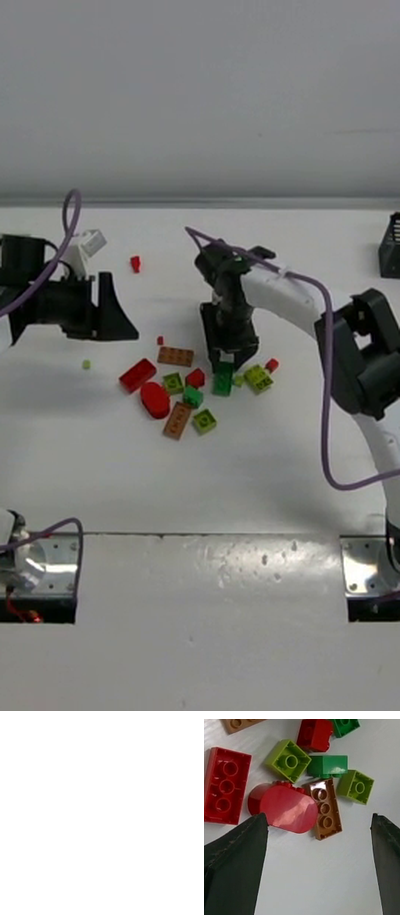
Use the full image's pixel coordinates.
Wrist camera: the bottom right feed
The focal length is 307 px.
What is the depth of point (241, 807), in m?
0.271
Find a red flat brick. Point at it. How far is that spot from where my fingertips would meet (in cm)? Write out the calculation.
Where the fingertips would meet: pixel (317, 821), depth ≈ 14.9 cm
Red flat brick: pixel (225, 785), depth ≈ 26.7 cm
Ahead = object depth - fingertip depth = 26.7 - 14.9 = 11.8 cm
Right of the fingertips ≈ -8.6 cm
Down from the fingertips ≈ -1.6 cm
Distance = √(ahead² + right² + down²) = √(11.8² + (-8.6)² + (-1.6)²) = 14.7 cm
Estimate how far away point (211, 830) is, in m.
0.278
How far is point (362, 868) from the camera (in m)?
0.388
